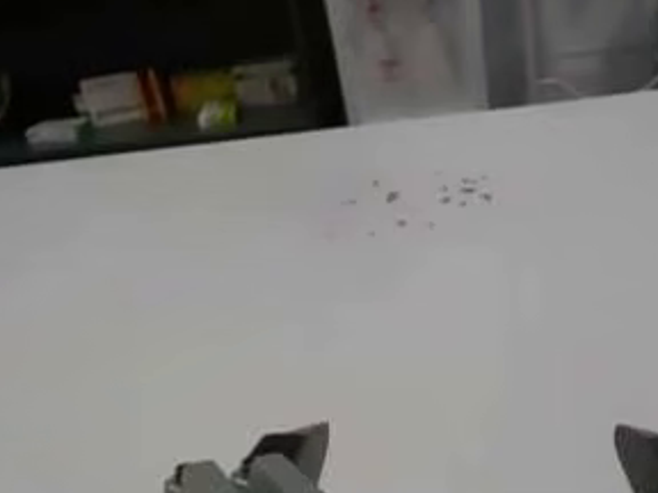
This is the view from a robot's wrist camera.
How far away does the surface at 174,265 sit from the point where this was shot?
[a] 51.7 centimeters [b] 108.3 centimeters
a

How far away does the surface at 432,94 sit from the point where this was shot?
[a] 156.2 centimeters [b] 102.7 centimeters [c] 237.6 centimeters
a

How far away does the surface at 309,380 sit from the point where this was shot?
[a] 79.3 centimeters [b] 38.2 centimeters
b

